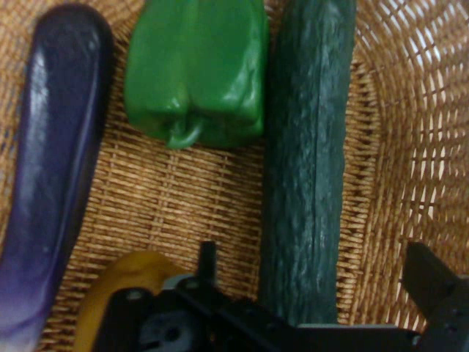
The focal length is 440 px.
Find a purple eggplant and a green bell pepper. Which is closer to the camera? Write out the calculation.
Purple eggplant: at (55, 169), depth ≈ 21.5 cm
Green bell pepper: at (195, 70), depth ≈ 19.1 cm
Depths: 19.1 < 21.5
Answer: green bell pepper
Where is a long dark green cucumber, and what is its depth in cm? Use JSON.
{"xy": [308, 146], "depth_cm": 20.3}
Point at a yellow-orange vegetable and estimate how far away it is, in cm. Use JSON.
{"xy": [120, 282], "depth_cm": 19.6}
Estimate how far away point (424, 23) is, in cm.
23.4
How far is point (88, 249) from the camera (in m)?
0.246
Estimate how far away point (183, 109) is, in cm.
19.2
